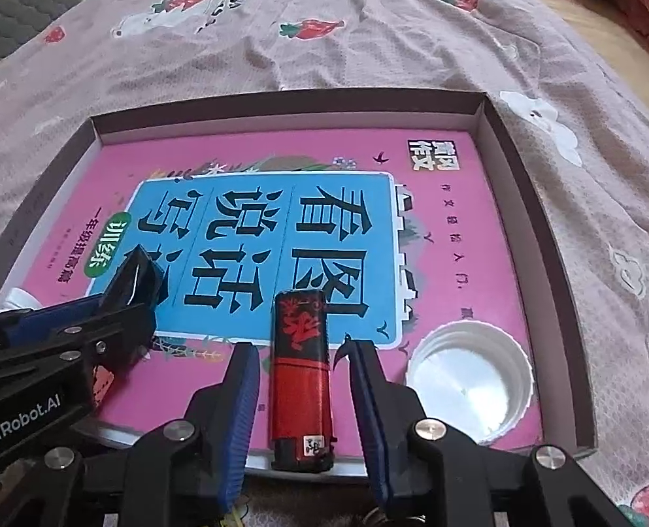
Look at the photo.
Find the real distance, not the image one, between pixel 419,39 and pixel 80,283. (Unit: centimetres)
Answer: about 38.4 centimeters
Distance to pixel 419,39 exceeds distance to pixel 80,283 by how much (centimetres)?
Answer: about 16.6 centimeters
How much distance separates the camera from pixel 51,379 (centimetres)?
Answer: about 8.7 centimeters
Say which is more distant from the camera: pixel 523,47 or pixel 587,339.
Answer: pixel 523,47
